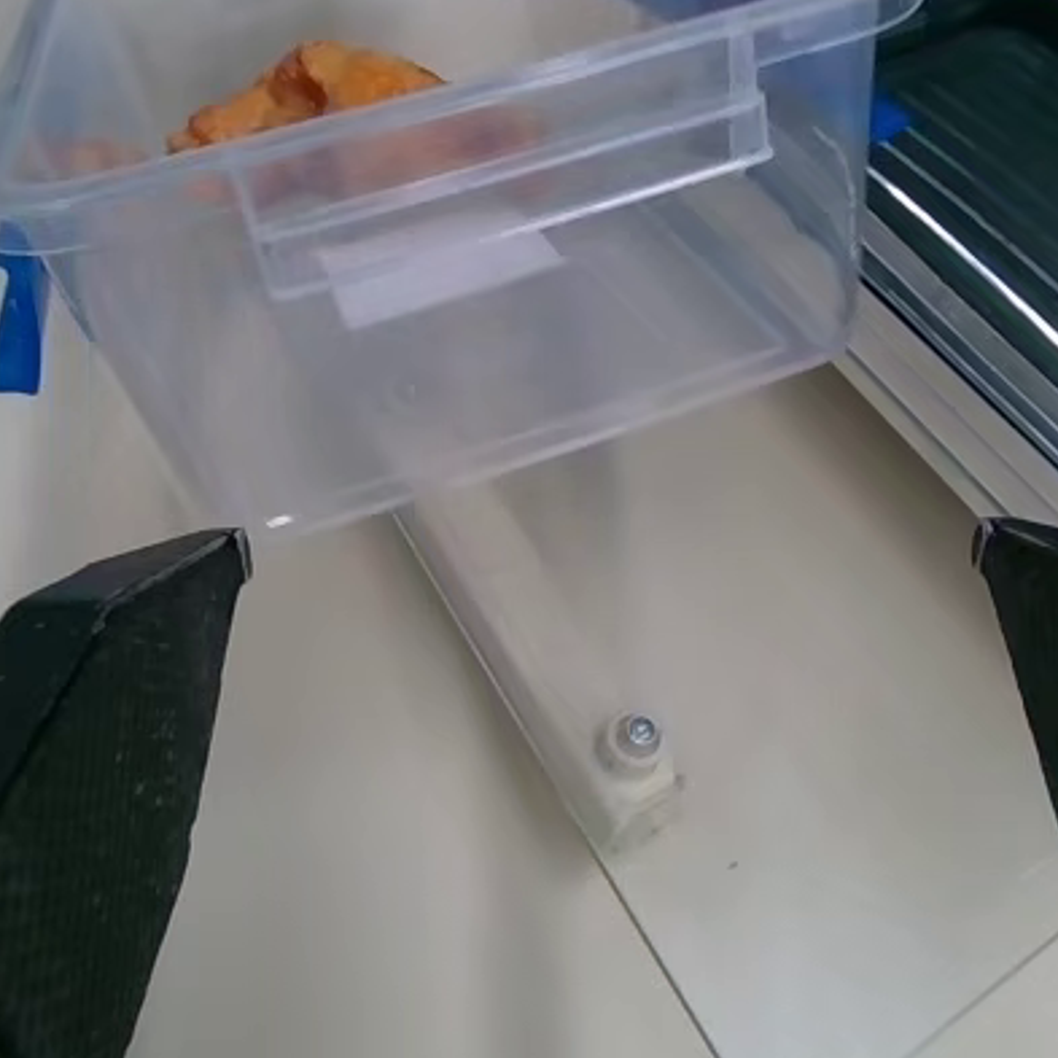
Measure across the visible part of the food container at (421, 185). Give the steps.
Real size ~ 14.1 cm
Edge pixels: (44, 262), (870, 95)
Size in pixels = sqrt((870 - 44)**2 + (262 - 95)**2) = 843 px
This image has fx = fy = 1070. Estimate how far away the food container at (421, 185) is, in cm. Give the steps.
Distance from the camera = focal length * real size / size in pixels = 1070 * 14.1 / 843 = 17.9 cm
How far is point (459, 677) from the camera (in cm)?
24.6
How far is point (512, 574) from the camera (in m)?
0.245
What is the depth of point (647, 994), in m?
0.209
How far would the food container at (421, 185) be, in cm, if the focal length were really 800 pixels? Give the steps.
Distance from the camera = focal length * real size / size in pixels = 800 * 14.1 / 843 = 13.4 cm
